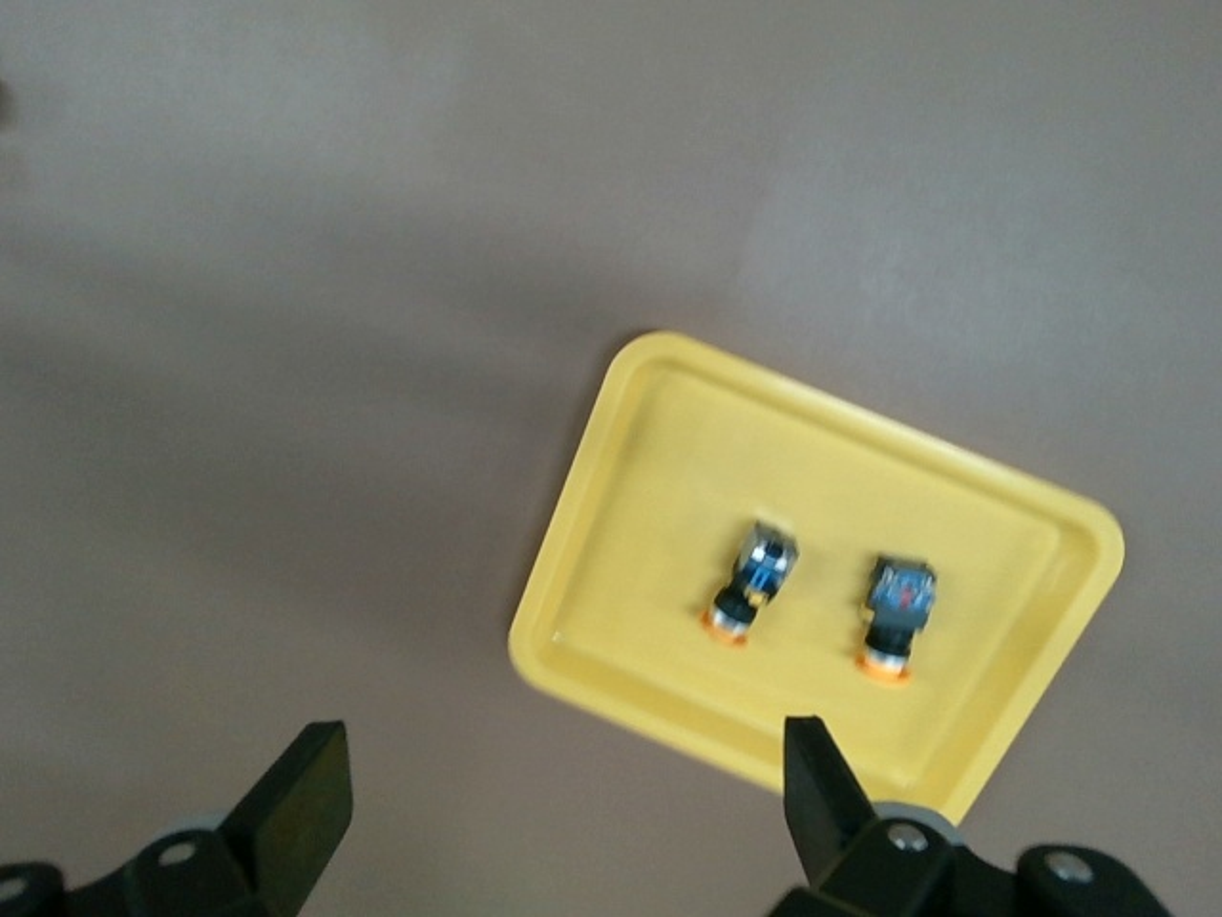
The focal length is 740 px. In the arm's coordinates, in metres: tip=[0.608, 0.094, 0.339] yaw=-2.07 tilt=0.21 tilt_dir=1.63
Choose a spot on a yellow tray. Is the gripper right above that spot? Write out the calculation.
Yellow tray: pixel (707, 444)
Going straight down, the gripper lands at: (685, 437)
Gap right in the image ≈ 0.014 m
Gap up in the image ≈ -0.004 m
Image right, in the arm's axes = (cos(yaw), sin(yaw)) = (cos(-2.07), sin(-2.07)) = (-0.479, -0.878)
Image up, in the arm's axes = (-sin(yaw), cos(yaw)) = (0.878, -0.479)
Move = gap right * image right + gap up * image up = 0.014 * (-0.479, -0.878) + (-0.004) * (0.878, -0.479) = (-0.010, -0.010) m
Target = tip + move = (0.608, 0.094) + (-0.010, -0.010) = (0.598, 0.084) m
Distance to move = sqrt((-0.010)^2 + (-0.010)^2) = 0.014 m
Lined up (within 0.02 m)? 0.014 < 0.02, so yes
